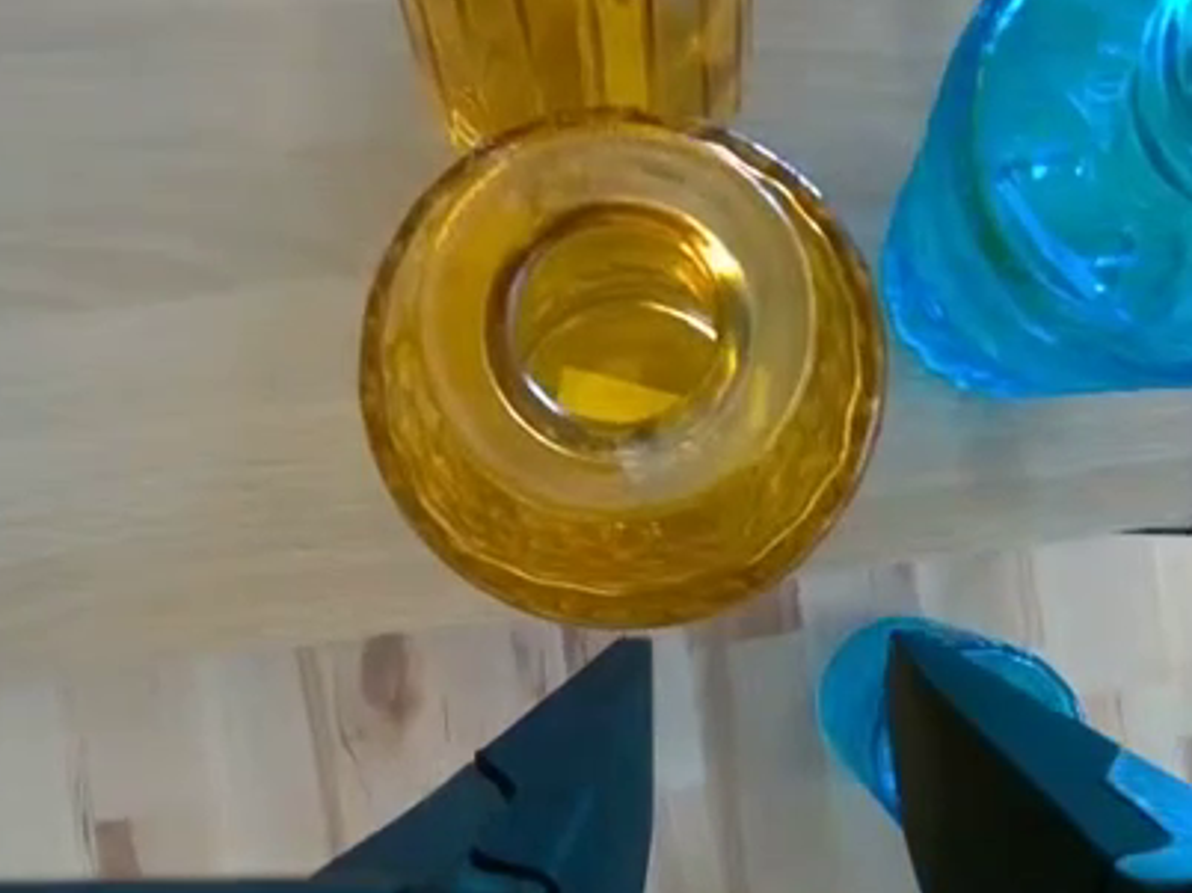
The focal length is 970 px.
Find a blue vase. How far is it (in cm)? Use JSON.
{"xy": [1160, 209], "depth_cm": 12.3}
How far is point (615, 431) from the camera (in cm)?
11.4
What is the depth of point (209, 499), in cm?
20.6
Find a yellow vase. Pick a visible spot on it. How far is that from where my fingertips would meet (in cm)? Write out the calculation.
Where the fingertips would meet: at (776, 676), depth: about 10.9 cm
Yellow vase: at (621, 333), depth: about 11.4 cm
Ahead = object depth - fingertip depth = 11.4 - 10.9 = 0.5 cm
Right of the fingertips: about -1.8 cm
Down from the fingertips: about -4.0 cm
Straight-line distance = sqrt(ahead^2 + right^2 + down^2) = sqrt(0.5^2 + (-1.8)^2 + (-4.0)^2) = 4.4 cm
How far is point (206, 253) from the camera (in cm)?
20.7
